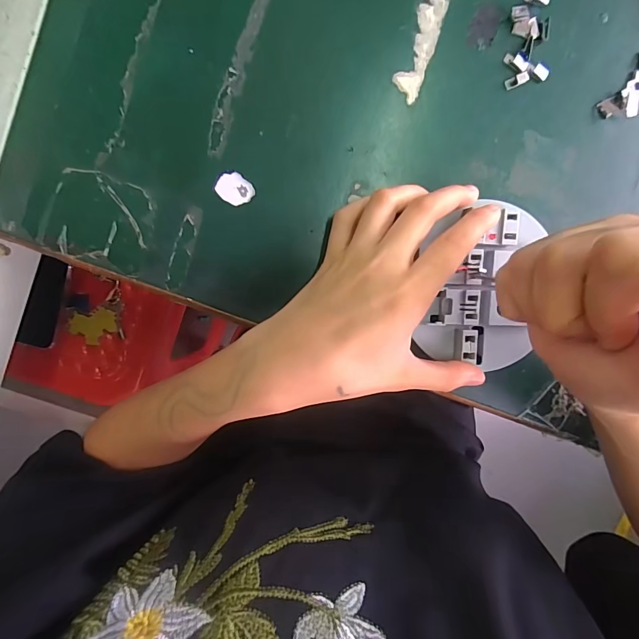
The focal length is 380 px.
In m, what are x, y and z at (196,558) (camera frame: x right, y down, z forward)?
(-0.059, 0.116, 0.184)

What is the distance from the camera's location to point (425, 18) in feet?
0.743

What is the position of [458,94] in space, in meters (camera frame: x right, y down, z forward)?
(0.085, -0.138, 0.233)

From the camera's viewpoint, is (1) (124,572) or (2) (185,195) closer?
(1) (124,572)

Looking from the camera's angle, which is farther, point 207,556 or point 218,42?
point 218,42

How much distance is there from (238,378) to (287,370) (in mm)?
30

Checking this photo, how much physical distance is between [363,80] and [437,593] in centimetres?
28.7

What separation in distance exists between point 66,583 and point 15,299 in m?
0.187

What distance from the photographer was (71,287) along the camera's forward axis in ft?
1.586

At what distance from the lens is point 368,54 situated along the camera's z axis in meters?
0.225

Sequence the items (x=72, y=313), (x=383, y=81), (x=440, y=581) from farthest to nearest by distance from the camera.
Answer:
(x=72, y=313) → (x=383, y=81) → (x=440, y=581)

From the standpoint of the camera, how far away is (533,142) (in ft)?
0.793

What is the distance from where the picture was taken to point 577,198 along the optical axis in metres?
0.250

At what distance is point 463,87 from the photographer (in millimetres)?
233

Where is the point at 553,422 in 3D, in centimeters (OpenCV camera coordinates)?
(16.2, 7.1, 26.4)

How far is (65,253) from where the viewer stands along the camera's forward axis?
0.220m

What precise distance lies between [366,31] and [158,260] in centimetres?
18.1

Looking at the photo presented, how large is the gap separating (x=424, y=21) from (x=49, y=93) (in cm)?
22.1

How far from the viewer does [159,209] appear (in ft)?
0.727

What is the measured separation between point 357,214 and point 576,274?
115mm

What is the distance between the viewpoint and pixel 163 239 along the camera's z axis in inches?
8.83

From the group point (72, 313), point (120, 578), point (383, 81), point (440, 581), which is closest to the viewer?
point (120, 578)

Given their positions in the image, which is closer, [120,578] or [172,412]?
[120,578]
